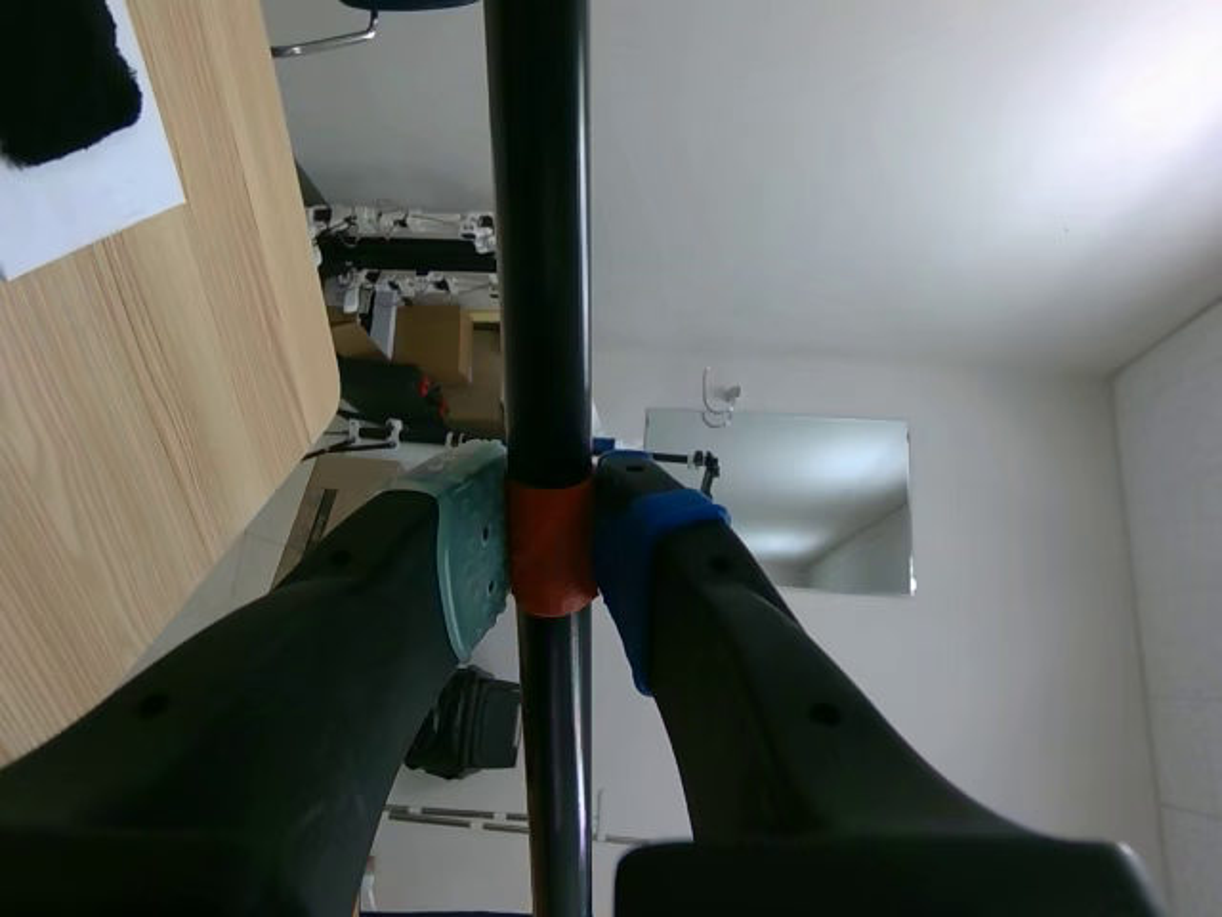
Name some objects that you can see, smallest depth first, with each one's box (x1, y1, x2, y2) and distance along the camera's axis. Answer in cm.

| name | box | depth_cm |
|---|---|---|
| black fuzzy cloth | [0, 0, 143, 166] | 26.6 |
| white paper sheet | [0, 0, 183, 281] | 27.3 |
| cardboard box | [275, 455, 403, 583] | 218.3 |
| cardboard box | [330, 321, 388, 363] | 223.1 |
| black bag | [336, 357, 447, 430] | 227.5 |
| cardboard box | [391, 304, 474, 388] | 242.5 |
| cardboard box | [445, 329, 504, 430] | 259.3 |
| rectangular mirror | [645, 409, 915, 596] | 270.0 |

